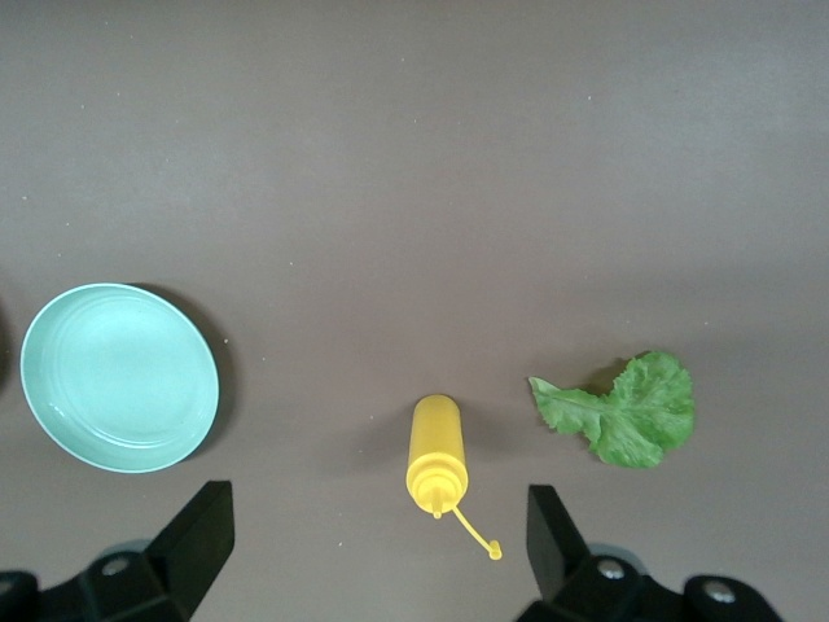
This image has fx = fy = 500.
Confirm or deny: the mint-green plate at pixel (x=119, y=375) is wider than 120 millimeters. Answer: Yes
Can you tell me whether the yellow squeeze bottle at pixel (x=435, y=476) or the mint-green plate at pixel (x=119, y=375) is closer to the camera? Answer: yellow squeeze bottle
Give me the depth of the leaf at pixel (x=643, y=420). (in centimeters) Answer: 49.9
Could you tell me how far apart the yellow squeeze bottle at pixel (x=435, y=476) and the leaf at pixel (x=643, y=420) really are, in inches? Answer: 9.9
